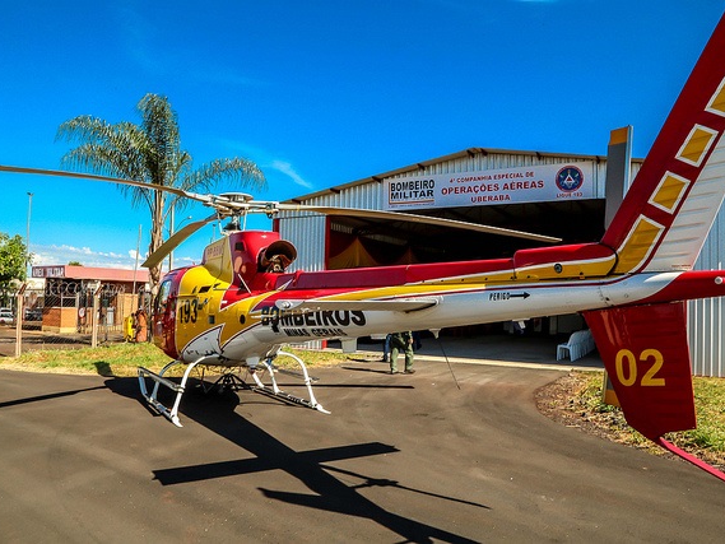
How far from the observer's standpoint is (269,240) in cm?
850

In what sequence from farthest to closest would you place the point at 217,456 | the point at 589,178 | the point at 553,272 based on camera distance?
the point at 589,178 → the point at 217,456 → the point at 553,272

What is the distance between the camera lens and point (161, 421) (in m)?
8.26

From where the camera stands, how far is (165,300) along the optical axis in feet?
32.6

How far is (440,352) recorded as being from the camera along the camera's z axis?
2077 cm

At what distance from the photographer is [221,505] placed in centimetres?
504

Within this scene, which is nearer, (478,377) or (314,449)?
(314,449)

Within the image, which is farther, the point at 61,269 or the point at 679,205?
the point at 61,269

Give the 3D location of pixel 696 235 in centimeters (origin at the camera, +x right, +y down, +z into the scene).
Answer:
(252, -28, 387)

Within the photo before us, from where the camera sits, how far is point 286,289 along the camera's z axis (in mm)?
7513

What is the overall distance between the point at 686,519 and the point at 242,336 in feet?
19.6

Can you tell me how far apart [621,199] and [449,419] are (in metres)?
5.41

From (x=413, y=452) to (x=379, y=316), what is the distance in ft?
7.24

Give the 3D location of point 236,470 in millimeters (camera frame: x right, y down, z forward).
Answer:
(-1523, 2395, 6031)

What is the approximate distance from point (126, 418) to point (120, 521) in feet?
13.7

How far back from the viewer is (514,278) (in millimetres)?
4999

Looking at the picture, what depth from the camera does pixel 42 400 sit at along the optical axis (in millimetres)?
9617

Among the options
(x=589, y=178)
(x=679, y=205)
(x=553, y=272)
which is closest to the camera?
(x=679, y=205)

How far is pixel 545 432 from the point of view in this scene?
26.8 feet

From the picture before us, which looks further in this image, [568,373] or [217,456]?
[568,373]

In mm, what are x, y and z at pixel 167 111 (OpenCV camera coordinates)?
(-7268, -5981, 18577)

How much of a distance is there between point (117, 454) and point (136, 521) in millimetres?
2216

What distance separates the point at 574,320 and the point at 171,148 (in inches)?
1123
